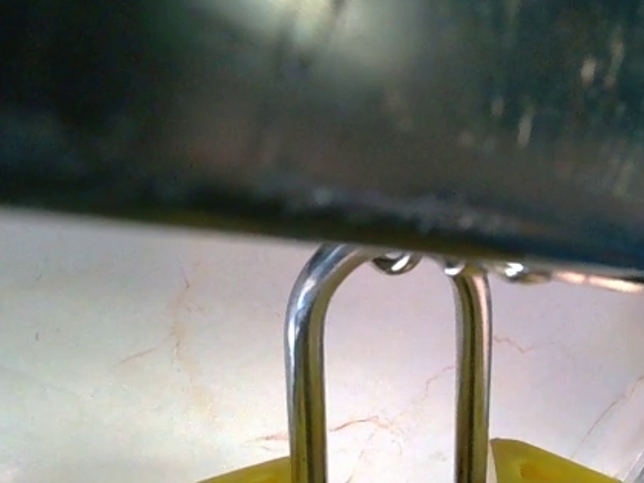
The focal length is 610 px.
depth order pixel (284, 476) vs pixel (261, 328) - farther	pixel (261, 328)
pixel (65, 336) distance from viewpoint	10 cm
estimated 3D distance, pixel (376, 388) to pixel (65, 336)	8 cm
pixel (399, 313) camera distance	15 cm
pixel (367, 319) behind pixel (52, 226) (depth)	5 cm
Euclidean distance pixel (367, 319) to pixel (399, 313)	1 cm
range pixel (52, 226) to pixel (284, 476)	5 cm
